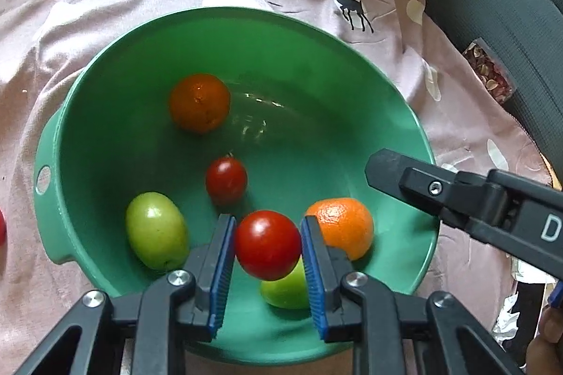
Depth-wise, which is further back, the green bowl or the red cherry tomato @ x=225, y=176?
the green bowl
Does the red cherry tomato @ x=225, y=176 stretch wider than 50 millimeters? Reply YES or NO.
NO
